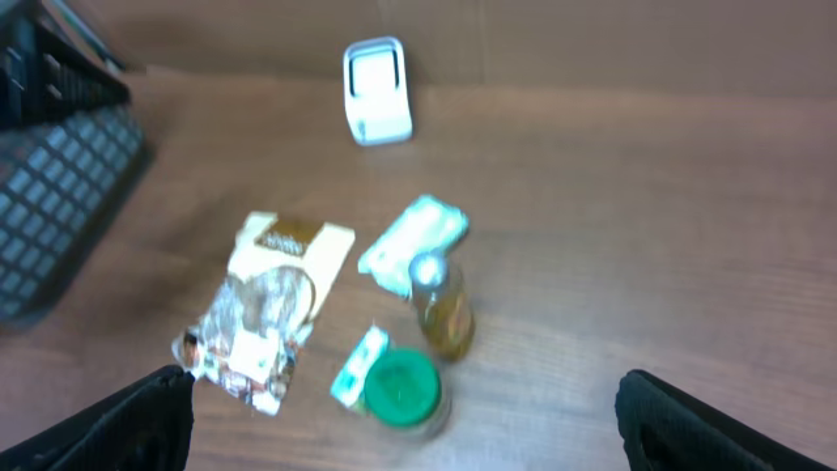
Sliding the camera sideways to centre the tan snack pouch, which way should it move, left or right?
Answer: left
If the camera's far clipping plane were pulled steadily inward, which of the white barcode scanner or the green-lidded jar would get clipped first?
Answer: the white barcode scanner
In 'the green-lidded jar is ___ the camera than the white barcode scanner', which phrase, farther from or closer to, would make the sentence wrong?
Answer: farther from
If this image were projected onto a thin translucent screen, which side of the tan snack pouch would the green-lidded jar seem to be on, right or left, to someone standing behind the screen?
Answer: left
